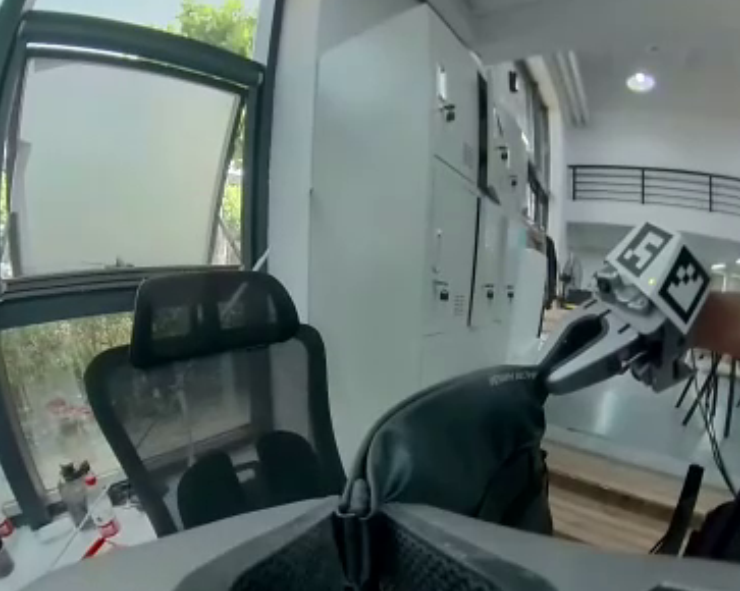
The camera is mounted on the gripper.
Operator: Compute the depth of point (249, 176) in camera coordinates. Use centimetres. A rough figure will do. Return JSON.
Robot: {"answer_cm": 108}
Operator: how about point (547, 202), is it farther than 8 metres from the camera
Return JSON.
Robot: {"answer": false}
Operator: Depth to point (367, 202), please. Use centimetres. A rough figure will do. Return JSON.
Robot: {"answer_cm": 82}
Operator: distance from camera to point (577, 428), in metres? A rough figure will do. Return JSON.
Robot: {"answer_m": 1.73}
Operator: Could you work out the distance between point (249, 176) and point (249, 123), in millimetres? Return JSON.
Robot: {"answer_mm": 212}
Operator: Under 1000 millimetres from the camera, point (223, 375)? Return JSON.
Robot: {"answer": true}
